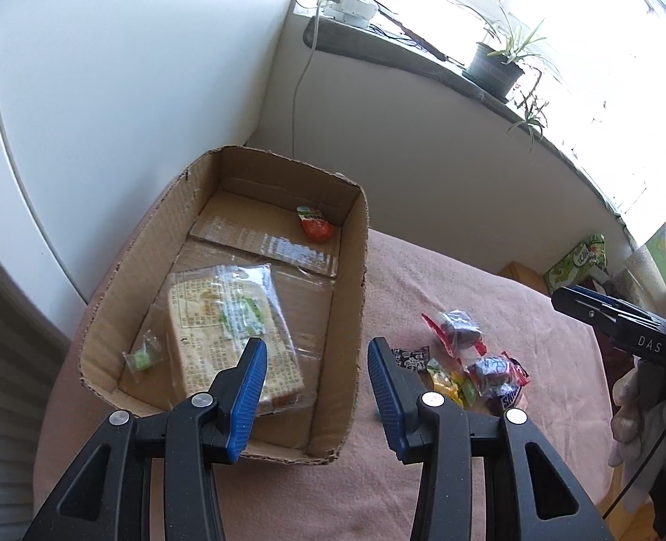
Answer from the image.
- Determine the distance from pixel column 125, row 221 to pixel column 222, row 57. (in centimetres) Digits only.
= 25.2
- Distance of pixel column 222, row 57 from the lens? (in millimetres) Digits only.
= 287
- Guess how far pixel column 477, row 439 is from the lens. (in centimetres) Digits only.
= 6.3
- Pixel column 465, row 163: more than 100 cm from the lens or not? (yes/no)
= no
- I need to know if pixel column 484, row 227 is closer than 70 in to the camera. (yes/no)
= yes
